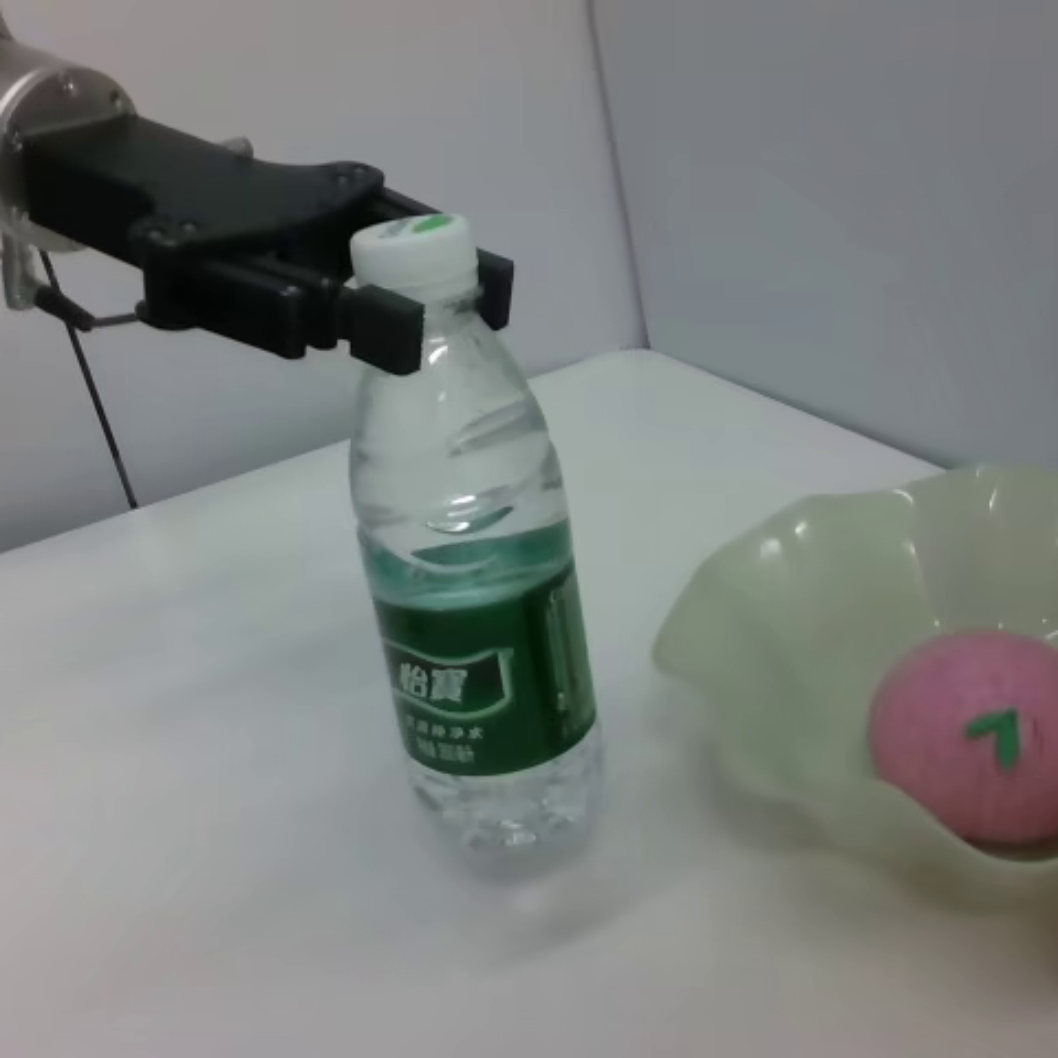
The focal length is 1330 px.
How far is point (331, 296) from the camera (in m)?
0.342
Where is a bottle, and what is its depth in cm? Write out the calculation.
Pixel: (457, 472)
Opposite edges: (362, 553), (568, 516)
Apparent size = sqrt((568 - 362)^2 + (553 - 516)^2) = 209 px
Real size ≈ 6.1 cm
Depth = focal length * real size / apparent size = 1330 * 6.1 / 209 = 38.8 cm
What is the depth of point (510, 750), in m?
0.406
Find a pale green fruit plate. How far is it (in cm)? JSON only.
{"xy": [783, 633], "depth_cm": 48.8}
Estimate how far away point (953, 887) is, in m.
0.397
